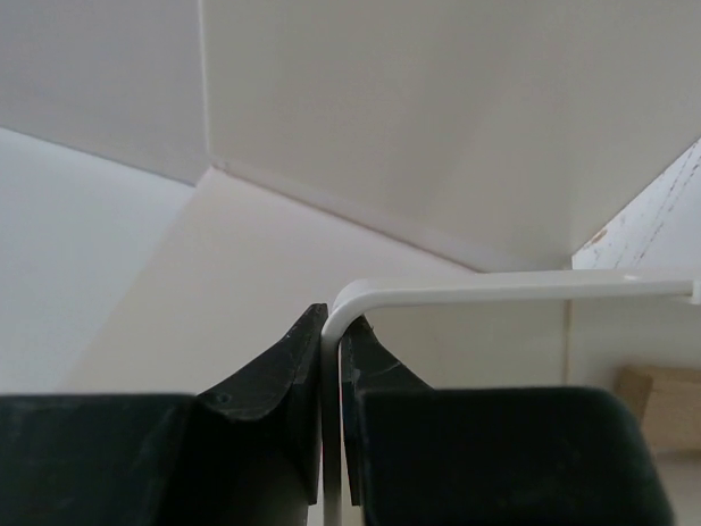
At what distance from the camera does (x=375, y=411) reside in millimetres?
33

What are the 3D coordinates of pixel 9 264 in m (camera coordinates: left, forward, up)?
(0.477, 0.616, -0.002)

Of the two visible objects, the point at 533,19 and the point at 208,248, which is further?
the point at 208,248

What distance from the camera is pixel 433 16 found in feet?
1.40

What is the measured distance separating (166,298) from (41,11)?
416mm

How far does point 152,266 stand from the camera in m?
0.57

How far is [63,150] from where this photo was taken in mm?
760

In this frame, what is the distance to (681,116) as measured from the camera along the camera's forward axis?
17.31 inches

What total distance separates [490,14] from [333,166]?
0.27 metres

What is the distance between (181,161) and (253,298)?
298mm

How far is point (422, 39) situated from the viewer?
1.467ft

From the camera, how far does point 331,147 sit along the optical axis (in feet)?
1.93

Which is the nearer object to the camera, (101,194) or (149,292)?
(149,292)

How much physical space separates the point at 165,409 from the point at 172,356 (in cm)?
52.2

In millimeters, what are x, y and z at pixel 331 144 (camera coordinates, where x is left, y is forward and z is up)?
(25, 585, 155)

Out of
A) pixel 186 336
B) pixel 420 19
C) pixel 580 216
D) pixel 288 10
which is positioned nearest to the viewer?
pixel 420 19

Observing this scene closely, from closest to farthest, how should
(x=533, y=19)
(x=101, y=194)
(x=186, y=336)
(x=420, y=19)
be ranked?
(x=533, y=19) → (x=420, y=19) → (x=186, y=336) → (x=101, y=194)

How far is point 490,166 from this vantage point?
1.790 feet

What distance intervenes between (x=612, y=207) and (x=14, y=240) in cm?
82.0

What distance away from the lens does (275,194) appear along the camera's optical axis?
68.7 centimetres

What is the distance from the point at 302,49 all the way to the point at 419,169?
0.665 feet

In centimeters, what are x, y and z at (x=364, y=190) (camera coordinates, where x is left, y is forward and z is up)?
(-1.9, 63.4, 10.3)

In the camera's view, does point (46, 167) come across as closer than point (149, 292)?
No
